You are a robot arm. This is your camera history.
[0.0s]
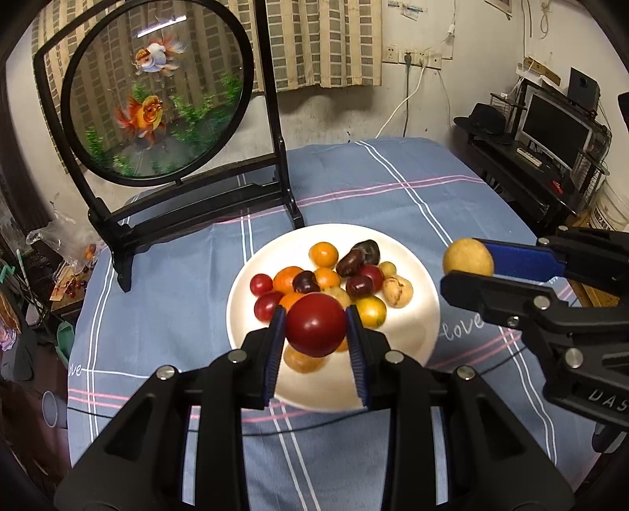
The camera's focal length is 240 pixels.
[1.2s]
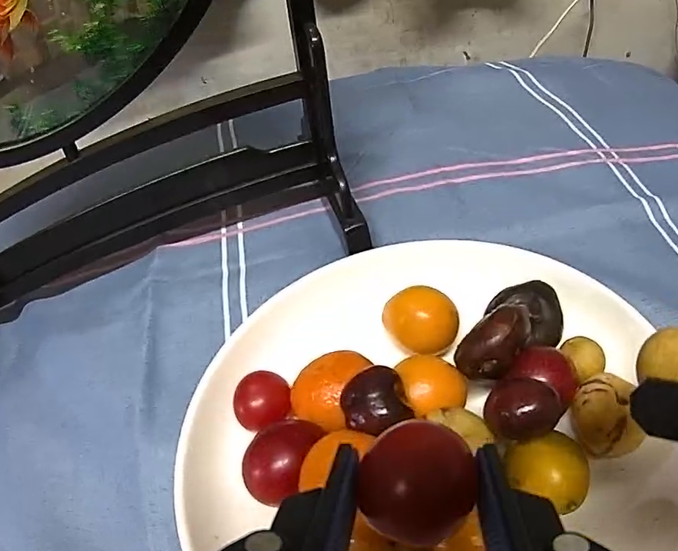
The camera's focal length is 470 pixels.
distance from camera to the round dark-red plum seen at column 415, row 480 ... 3.9 inches
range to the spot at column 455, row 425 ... 7.0 inches
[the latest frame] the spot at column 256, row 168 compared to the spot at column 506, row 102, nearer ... the spot at column 256, row 168
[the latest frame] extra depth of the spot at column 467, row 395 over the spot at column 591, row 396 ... 1.6 inches
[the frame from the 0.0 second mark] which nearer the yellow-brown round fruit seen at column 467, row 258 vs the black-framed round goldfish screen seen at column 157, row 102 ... the yellow-brown round fruit
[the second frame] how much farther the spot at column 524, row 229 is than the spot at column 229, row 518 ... 4.1 inches
